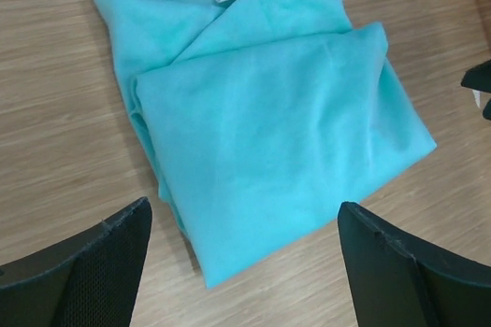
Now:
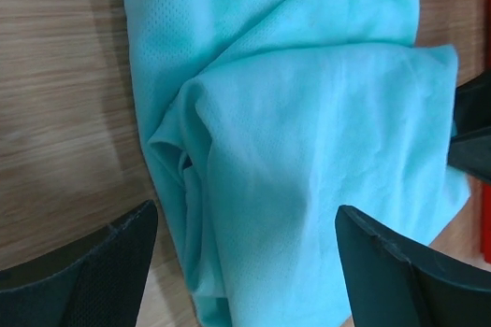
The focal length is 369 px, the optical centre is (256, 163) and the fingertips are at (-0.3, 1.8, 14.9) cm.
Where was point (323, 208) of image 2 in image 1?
[240, 147]
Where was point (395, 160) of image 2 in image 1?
[307, 112]
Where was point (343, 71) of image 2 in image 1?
[252, 60]
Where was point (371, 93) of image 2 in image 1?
[283, 71]
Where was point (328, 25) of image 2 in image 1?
[252, 34]
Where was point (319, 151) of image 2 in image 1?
[230, 111]
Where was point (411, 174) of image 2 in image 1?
[329, 122]
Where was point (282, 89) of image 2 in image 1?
[196, 77]
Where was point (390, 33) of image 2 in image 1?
[319, 27]
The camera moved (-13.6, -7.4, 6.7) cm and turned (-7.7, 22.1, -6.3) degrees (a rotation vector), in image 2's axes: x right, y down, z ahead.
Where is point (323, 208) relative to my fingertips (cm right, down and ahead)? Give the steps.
Same point in image 1: (240, 147)
Lens distortion: small
With the camera's turn undone = (240, 147) rotated by (7.7, -22.1, 6.3) degrees = (91, 82)
Shift in x = 91 − 323 = -232 px
Pixels from centre = 91 − 256 = -165 px
Depth = (focal length × move right − pixels from centre × move ahead) / shift = (369 × (-13.6) − (-165) × 6.7) / (-232) = (-5018.4 − (-1105.5)) / (-232) = -3912.9 / (-232) = 16.9 cm
Right of the camera = (x − centre x) × depth / focal length = (323 − 256) × 16.9 / 369 = 3.1 cm
Down from the camera = (y − centre y) × depth / focal length = (208 − 163) × 16.9 / 369 = 2.1 cm
From the fingertips = (right, down, depth) − fingertips = (3.1, 2.1, 16.9) − (-0.3, 1.8, 14.9) = (3.4, 0.3, 2.0) cm
Would closing now pinch that exact spot? maybe
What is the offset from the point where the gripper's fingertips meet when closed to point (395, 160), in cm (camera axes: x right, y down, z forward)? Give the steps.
Same point in image 1: (307, 112)
Lens distortion: small
With the camera's turn undone = (307, 112) rotated by (7.7, -22.1, 6.3) degrees = (170, 56)
Shift in x = 170 − 395 = -225 px
Pixels from centre = 170 − 256 = -86 px
Depth = (focal length × move right − pixels from centre × move ahead) / shift = (369 × (-13.6) − (-86) × 6.7) / (-225) = (-5018.4 − (-576.2)) / (-225) = -4442.2 / (-225) = 19.7 cm
Right of the camera = (x − centre x) × depth / focal length = (395 − 256) × 19.7 / 369 = 7.4 cm
Down from the camera = (y − centre y) × depth / focal length = (160 − 163) × 19.7 / 369 = -0.2 cm
From the fingertips = (right, down, depth) − fingertips = (7.4, -0.2, 19.7) − (-0.3, 1.8, 14.9) = (7.7, -2.0, 4.8) cm
Would closing now pinch that exact spot? no
